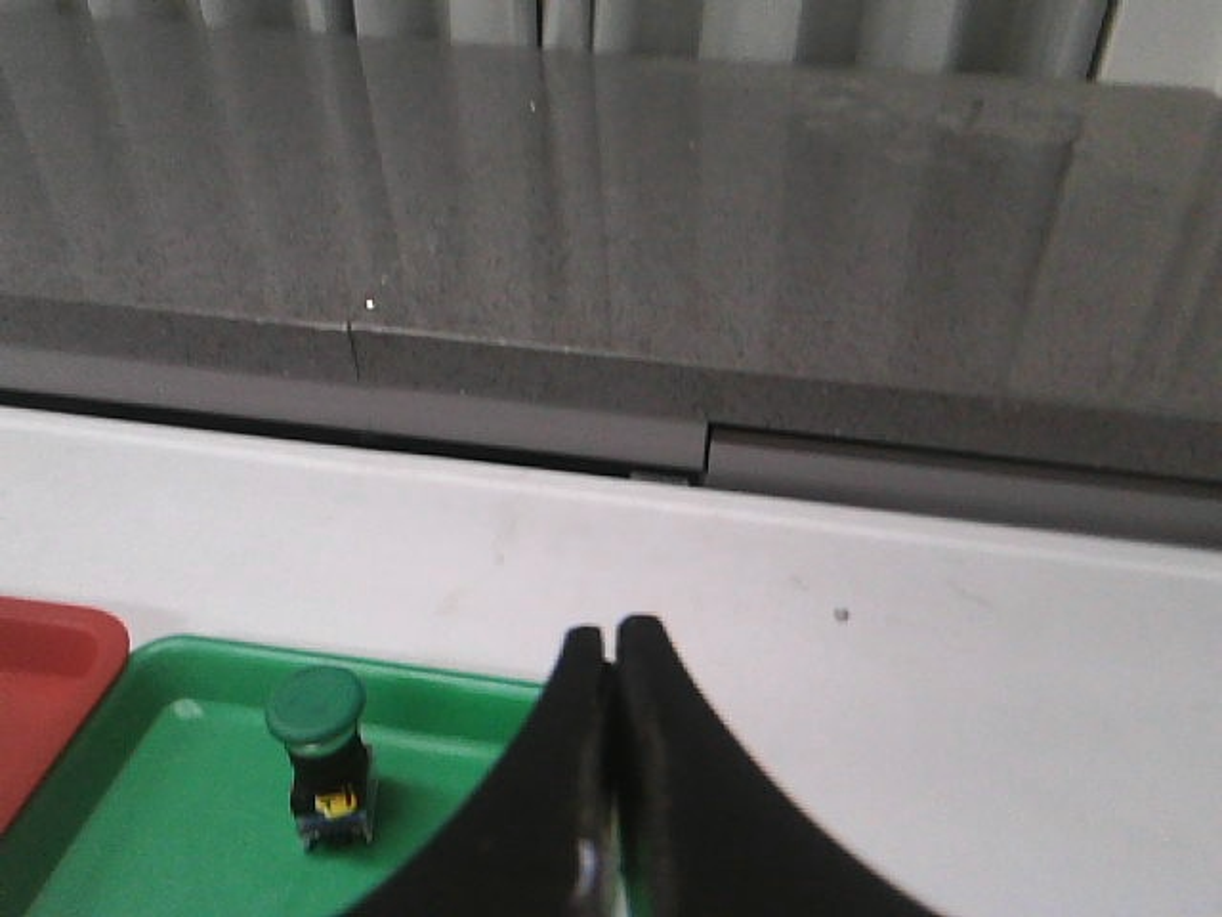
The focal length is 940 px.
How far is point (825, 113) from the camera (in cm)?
90.2
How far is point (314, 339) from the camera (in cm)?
58.3
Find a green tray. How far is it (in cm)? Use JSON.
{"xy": [159, 816], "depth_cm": 42.1}
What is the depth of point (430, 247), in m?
0.665
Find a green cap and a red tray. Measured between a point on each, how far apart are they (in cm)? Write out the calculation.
Green cap: pixel (316, 707), depth: about 37.5 cm
Red tray: pixel (62, 650), depth: about 47.5 cm
Difference in the image plane: about 15.7 cm
Depth difference = 47.5 - 37.5 = 10.0 cm
Total distance = sqrt(difference in the image plane^2 + depth difference^2) = sqrt(15.7^2 + 10.0^2) = 18.6 cm
